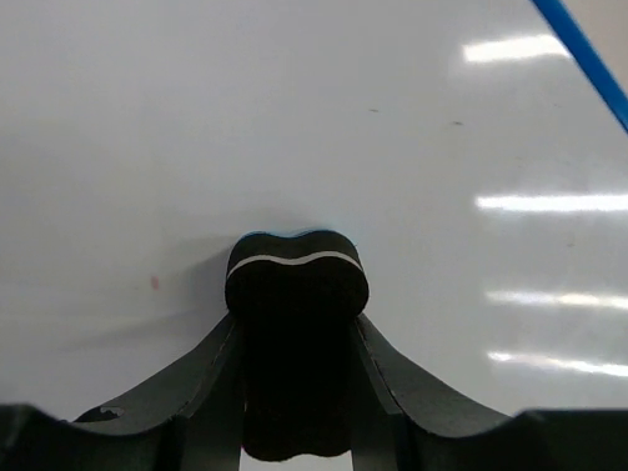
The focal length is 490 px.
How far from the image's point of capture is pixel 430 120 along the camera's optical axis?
14.9cm

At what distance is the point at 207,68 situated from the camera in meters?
0.135

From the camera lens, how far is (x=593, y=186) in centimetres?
16.4

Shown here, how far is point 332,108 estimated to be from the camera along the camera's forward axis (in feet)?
0.470

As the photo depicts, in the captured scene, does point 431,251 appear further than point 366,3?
Yes

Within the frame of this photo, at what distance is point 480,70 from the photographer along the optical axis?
0.481 ft

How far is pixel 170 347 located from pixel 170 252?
0.111ft

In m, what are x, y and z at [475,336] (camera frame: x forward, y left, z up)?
(0.178, -0.059, -0.037)

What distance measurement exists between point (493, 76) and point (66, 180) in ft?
0.420

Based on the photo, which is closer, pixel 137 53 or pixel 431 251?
pixel 137 53

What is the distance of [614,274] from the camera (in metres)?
0.177

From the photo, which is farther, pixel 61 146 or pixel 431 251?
pixel 431 251

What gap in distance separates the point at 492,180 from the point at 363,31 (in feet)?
0.201

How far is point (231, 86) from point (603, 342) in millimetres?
165

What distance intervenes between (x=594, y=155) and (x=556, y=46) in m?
0.038

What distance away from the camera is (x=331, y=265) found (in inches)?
5.14

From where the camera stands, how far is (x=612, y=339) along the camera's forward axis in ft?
0.615

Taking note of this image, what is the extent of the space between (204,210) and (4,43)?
0.219 feet

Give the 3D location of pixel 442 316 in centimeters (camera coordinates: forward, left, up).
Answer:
(17.3, -4.5, -2.9)

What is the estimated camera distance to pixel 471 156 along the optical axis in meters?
0.155

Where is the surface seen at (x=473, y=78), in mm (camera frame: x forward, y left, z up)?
(147, -47, 46)
